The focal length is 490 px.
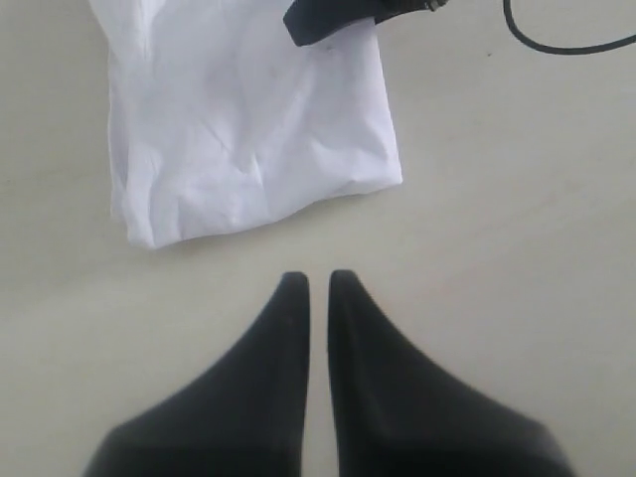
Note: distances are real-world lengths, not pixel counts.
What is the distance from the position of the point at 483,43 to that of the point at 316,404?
340 millimetres

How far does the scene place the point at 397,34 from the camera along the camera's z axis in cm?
45.1

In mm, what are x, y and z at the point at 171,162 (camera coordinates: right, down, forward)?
(-121, -45, 409)

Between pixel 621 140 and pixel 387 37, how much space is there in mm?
217

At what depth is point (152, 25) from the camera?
0.43m

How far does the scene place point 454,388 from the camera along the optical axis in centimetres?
7.1

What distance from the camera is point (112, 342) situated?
0.37m

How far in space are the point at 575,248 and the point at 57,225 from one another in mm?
415

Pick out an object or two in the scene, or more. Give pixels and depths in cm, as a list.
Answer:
- shirt [249, 130]: 40.8 cm

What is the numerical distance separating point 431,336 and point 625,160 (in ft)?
0.71

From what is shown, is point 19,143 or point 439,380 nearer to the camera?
point 439,380

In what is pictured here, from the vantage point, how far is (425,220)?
393 mm

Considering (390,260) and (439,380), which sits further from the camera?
(390,260)

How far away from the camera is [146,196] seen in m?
0.40

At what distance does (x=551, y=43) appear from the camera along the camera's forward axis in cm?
44.0

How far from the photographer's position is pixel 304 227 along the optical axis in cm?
39.6

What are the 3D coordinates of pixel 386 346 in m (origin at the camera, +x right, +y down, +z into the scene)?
(0.012, 0.023, 0.086)
